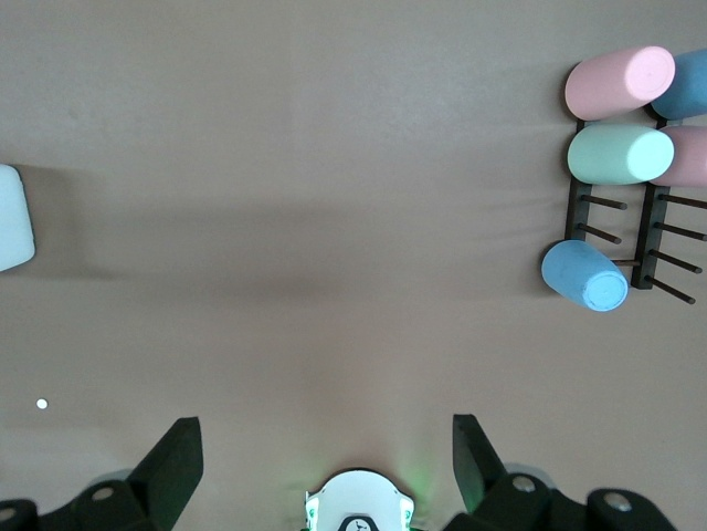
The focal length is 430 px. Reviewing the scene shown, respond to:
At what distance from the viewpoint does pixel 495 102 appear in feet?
1.85

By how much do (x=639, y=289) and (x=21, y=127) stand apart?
2.979 feet

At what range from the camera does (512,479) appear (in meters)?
0.11

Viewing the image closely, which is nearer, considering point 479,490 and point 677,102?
point 479,490

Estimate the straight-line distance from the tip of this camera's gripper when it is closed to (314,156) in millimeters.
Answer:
479

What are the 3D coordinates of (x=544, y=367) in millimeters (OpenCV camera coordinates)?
(298, 160, 676)

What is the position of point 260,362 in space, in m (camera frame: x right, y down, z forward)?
(-0.154, 0.152, 0.684)

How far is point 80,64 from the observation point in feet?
1.84

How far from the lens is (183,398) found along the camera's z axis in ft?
2.32

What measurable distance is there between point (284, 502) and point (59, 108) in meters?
0.72

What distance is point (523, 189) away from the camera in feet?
1.96

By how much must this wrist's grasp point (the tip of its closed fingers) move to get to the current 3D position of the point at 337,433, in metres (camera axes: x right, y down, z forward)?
(-0.021, 0.220, 0.556)

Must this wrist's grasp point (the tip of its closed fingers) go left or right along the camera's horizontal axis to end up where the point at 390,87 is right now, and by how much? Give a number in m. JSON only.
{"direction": "right", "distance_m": 0.056}

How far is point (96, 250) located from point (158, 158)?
0.570 ft

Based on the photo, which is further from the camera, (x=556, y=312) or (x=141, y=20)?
(x=556, y=312)

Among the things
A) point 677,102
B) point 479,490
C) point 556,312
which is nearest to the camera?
point 479,490

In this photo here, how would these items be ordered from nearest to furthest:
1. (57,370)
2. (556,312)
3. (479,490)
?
(479,490)
(556,312)
(57,370)

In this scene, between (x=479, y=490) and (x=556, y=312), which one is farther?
(x=556, y=312)

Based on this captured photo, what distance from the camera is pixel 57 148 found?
0.59m

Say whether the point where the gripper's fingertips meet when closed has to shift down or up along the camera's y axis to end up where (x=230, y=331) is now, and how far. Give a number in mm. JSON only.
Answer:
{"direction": "down", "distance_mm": 41}

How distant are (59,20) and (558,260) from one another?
0.73 meters

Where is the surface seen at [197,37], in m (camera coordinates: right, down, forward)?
(-0.206, -0.298, 0.549)

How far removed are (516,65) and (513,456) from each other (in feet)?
2.01

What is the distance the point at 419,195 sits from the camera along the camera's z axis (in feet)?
1.98

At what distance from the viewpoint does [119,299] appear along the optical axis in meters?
0.66

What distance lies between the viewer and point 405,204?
1.991 ft

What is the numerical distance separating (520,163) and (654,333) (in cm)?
34.5
